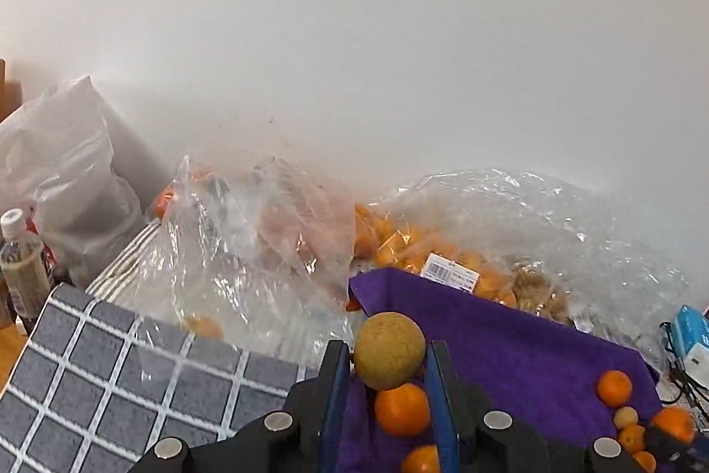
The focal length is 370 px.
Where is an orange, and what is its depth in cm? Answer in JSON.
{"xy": [403, 413], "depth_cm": 22.2}
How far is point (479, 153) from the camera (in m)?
0.42
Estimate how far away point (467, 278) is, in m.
0.37
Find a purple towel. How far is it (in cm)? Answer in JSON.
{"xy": [539, 370], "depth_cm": 33.1}
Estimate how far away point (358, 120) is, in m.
0.41
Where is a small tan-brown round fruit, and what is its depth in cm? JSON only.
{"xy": [390, 340], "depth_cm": 11.2}
